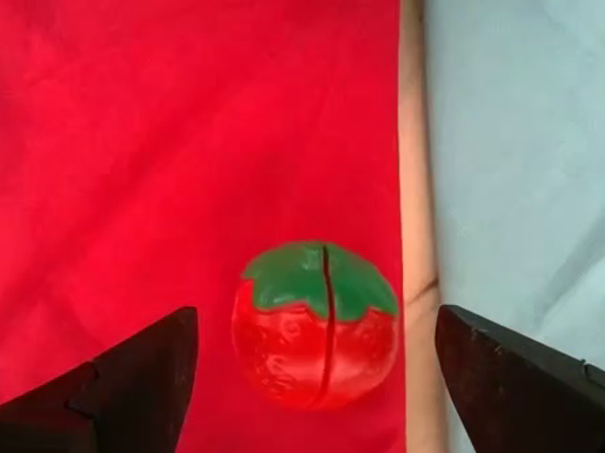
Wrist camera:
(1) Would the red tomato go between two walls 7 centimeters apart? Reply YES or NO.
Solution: YES
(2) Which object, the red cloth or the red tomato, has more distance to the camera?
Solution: Between the red cloth and the red tomato, the one lying at greater depth is the red cloth.
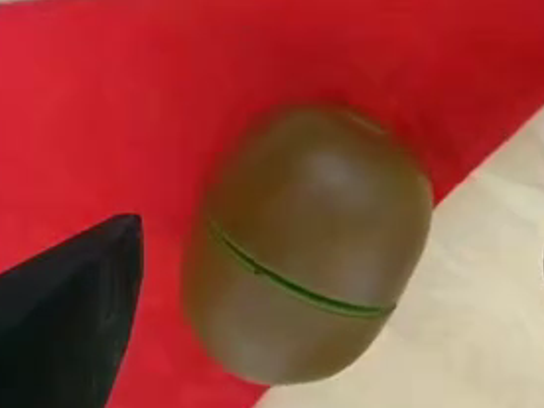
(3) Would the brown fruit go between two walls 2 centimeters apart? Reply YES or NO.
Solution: NO
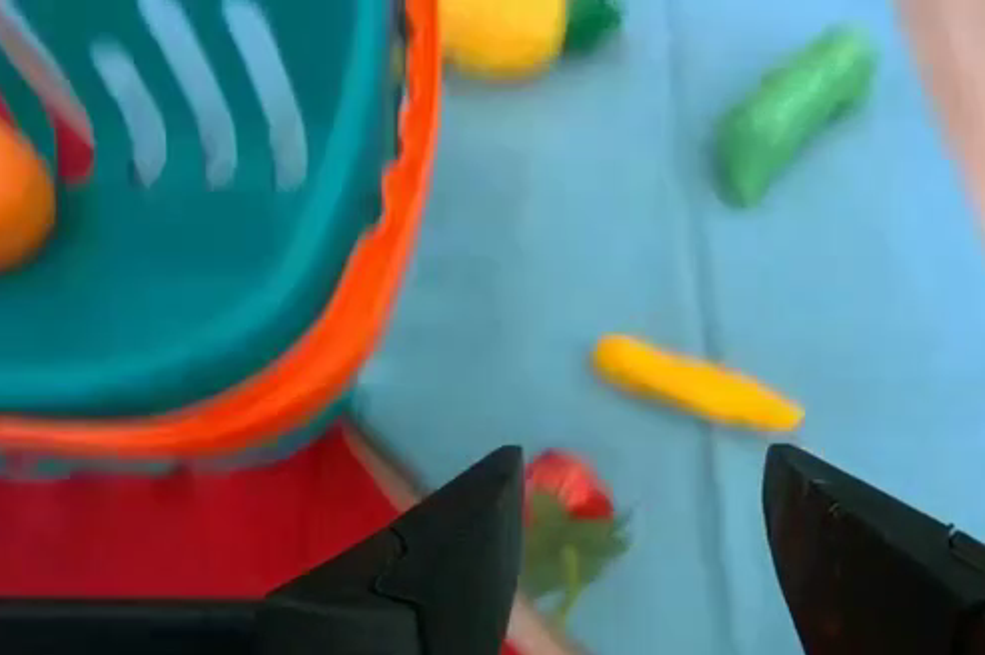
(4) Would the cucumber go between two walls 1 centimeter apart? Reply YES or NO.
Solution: NO
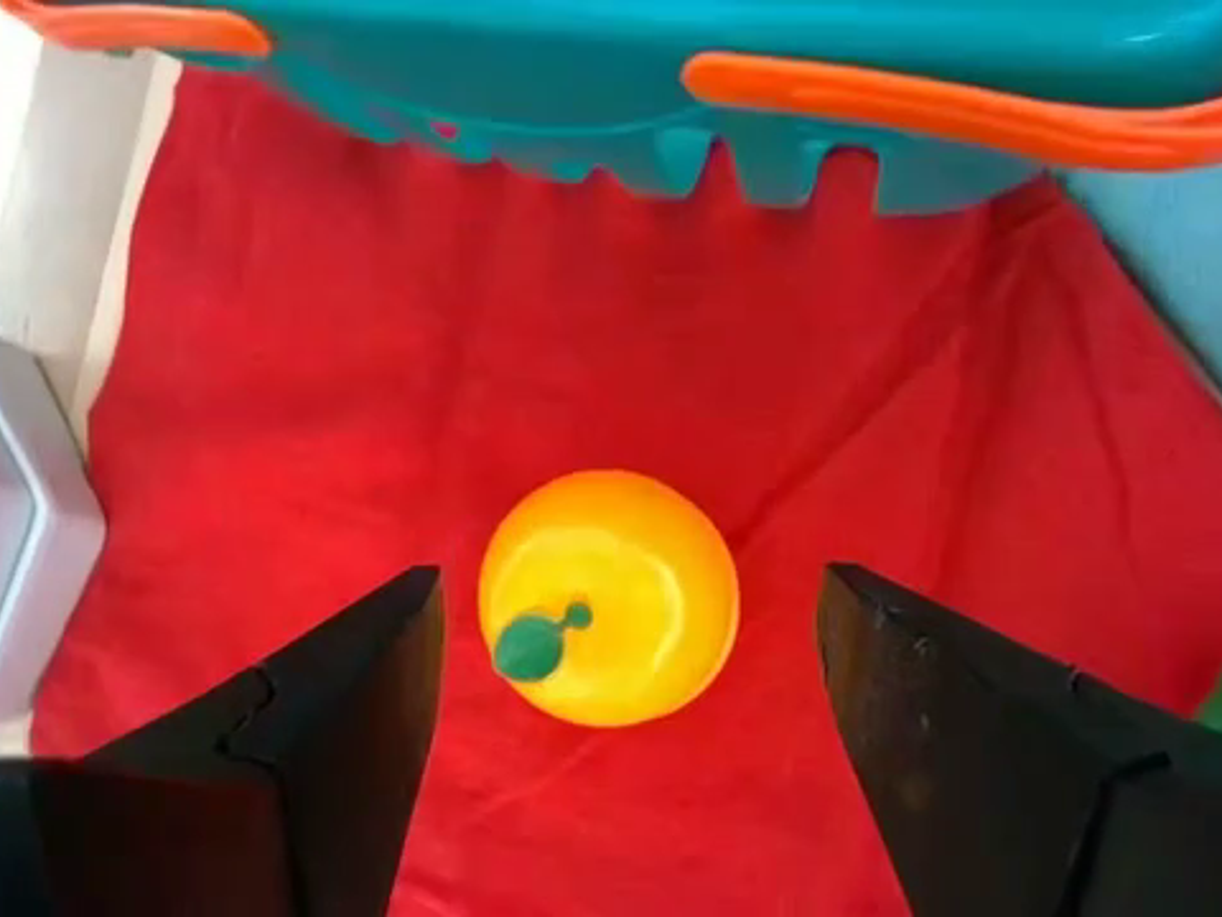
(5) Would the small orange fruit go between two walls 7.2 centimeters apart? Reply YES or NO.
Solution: YES
